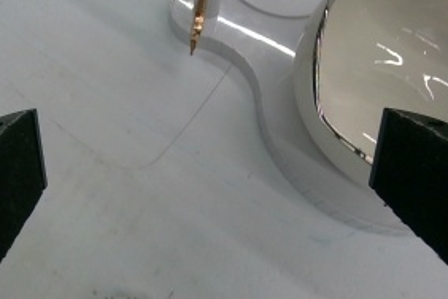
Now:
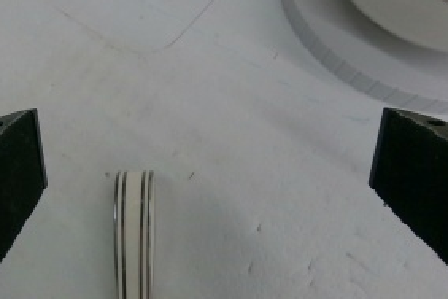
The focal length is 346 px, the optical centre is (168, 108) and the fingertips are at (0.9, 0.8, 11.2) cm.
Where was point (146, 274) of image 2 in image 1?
out of view
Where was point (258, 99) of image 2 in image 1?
[232, 219]
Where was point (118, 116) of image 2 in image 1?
[106, 234]
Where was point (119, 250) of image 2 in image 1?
out of view
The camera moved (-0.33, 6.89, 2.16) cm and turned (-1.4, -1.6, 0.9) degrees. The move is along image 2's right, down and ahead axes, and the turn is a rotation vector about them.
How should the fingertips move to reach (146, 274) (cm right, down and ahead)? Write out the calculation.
In image 1: out of view, so can't triangulate
Estimated depth ≈ 16.1 cm
Right of the camera = (x − centre x) × depth / focal length = (146 − 168) × 16.1 / 346 = -1.0 cm
Down from the camera = (y − centre y) × depth / focal length = (274 − 108) × 16.1 / 346 = 7.7 cm
From the fingertips = (right, down, depth) − fingertips = (-1.0, 7.7, 16.1) − (0.9, 0.8, 11.2) = (-1.9, 6.9, 4.9) cm
Between the fingers? no
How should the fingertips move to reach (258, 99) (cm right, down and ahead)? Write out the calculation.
In image 1: (232, 219)
Lens distortion: small
With the camera's turn undone = (232, 219) rotated by (1.4, 1.6, -0.9) degrees = (243, 209)
Shift in y = 209 − 99 = 110 px
Pixels from centre = 209 − 108 = 101 px
Depth = (focal length × move down − pixels from centre × move ahead) / shift = (346 × 6.89 − 101 × 2.16) / 110 = (2383.94 − 218.16) / 110 = 2165.78 / 110 = 19.7 cm
Right of the camera = (x − centre x) × depth / focal length = (258 − 168) × 19.7 / 346 = 5.1 cm
Down from the camera = (y − centre y) × depth / focal length = (99 − 108) × 19.7 / 346 = -0.5 cm
From the fingertips = (right, down, depth) − fingertips = (5.1, -0.5, 19.7) − (0.9, 0.8, 11.2) = (4.2, -1.3, 8.5) cm
Between the fingers? no
